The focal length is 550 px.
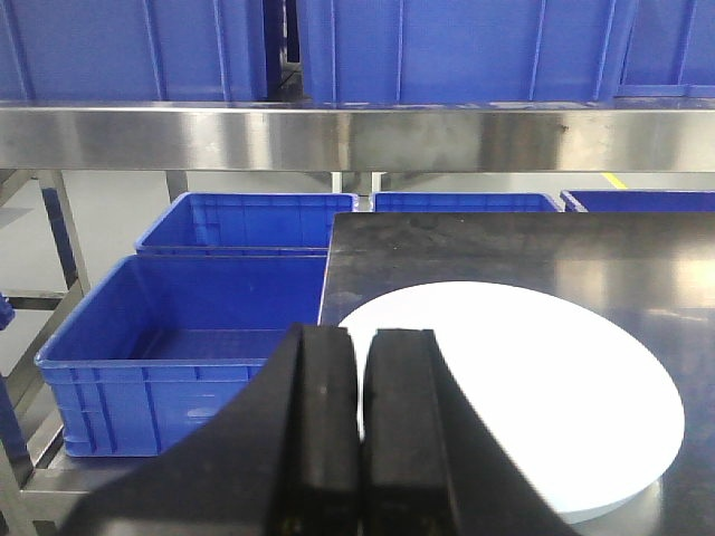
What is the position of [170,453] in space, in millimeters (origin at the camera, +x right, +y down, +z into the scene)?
(-22, 26, 69)

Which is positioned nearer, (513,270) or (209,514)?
(209,514)

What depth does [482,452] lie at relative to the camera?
0.253 feet

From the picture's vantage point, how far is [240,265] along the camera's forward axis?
40.49 inches

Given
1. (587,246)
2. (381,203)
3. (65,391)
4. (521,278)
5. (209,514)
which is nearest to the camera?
(209,514)

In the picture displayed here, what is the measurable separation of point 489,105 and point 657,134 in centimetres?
15.2

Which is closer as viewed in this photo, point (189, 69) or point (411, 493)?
point (411, 493)

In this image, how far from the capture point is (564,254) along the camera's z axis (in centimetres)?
47.0

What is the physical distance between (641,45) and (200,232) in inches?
38.68

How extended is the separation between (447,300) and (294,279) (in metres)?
0.677

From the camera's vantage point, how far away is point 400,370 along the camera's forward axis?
9.5 centimetres

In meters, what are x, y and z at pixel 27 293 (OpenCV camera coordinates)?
(-0.843, 0.128, 1.464)

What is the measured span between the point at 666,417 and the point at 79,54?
556 mm

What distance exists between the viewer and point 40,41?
0.529 metres

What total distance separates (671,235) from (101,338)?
82.4 centimetres

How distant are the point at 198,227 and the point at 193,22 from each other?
0.798 metres

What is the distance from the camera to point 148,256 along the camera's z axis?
1.025 m

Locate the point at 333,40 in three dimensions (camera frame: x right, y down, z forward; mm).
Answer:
(-14, -193, 527)

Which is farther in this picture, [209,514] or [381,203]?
[381,203]

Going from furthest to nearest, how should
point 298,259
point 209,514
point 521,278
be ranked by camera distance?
point 298,259
point 521,278
point 209,514

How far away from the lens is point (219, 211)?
1.266m

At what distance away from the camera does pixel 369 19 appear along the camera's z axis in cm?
53.3

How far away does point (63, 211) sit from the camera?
1.364m
